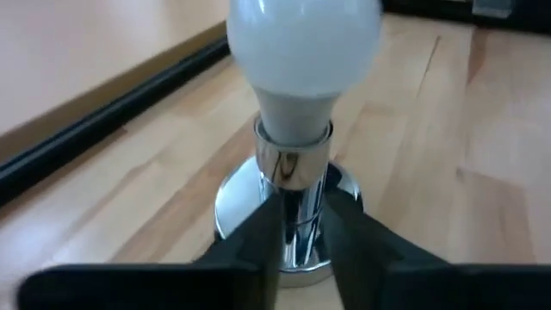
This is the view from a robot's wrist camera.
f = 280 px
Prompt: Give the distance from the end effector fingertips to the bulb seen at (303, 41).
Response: approximately 6.0 cm

